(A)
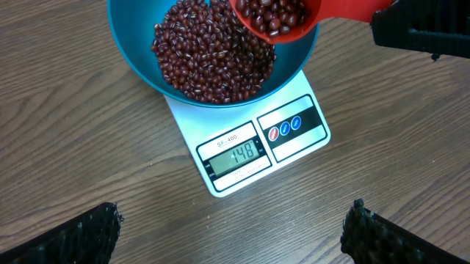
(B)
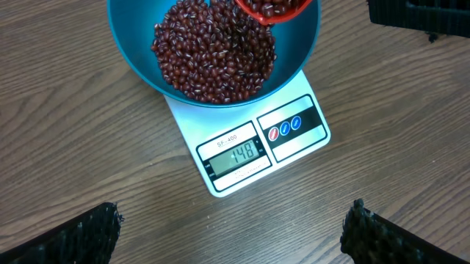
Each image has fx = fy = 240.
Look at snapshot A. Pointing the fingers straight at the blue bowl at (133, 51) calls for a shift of eight centimetres to the left and five centimetres up.
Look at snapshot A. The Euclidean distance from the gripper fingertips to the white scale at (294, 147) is nineteen centimetres.
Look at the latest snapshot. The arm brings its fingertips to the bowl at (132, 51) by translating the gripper eight centimetres to the left, five centimetres up and thirteen centimetres forward.
